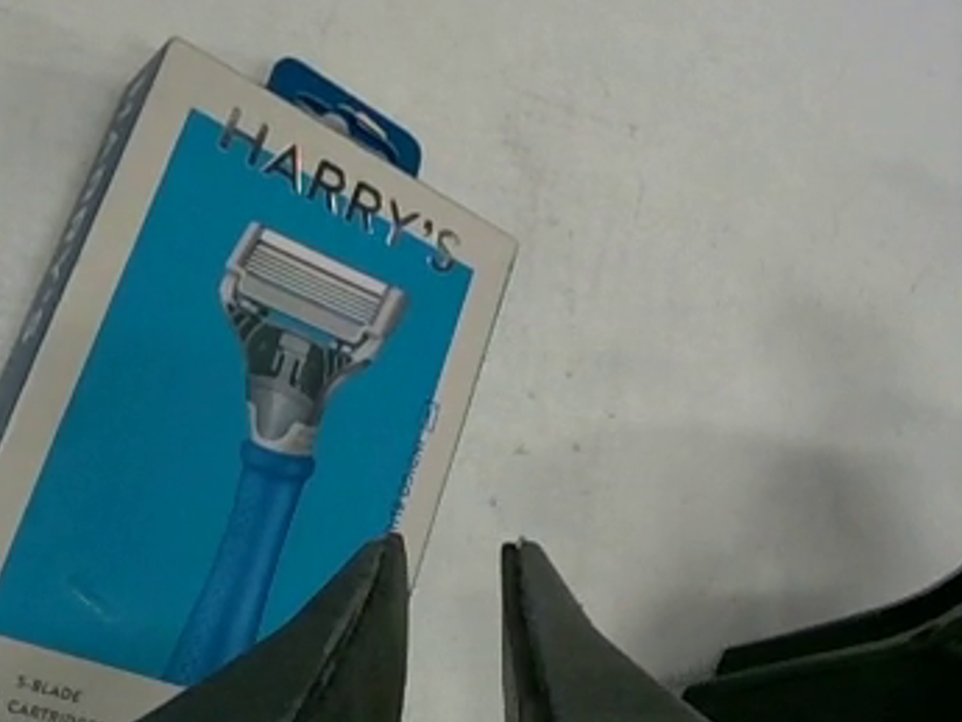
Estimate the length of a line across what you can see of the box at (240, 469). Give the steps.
Actual span: about 11.2 cm
Opposite edges: (7, 370), (423, 547)
Span in pixels = sqrt((423 - 7)^2 + (547 - 370)^2) = 452 px
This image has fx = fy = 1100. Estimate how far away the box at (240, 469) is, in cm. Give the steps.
Depth = focal length * actual span / span in pixels = 1100 * 11.2 / 452 = 27.3 cm
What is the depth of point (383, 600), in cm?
12.0
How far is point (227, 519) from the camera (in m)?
0.267
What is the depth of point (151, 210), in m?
0.261
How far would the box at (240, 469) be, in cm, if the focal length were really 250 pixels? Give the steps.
Depth = focal length * actual span / span in pixels = 250 * 11.2 / 452 = 6.2 cm
